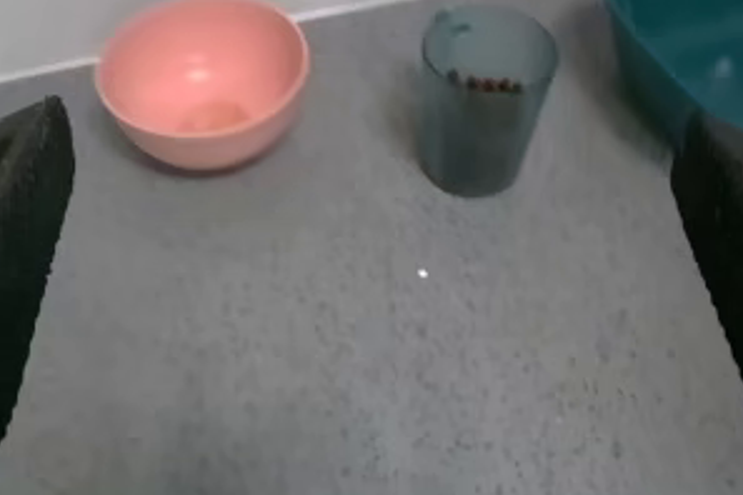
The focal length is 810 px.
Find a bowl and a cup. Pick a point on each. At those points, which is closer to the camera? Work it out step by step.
Bowl: pixel (203, 76), depth ≈ 62.7 cm
Cup: pixel (486, 96), depth ≈ 48.0 cm
Compare the depths: 48.0 < 62.7
Closer: cup
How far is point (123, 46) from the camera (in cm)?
58.9
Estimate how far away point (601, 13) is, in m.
0.691
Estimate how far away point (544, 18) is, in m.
0.689
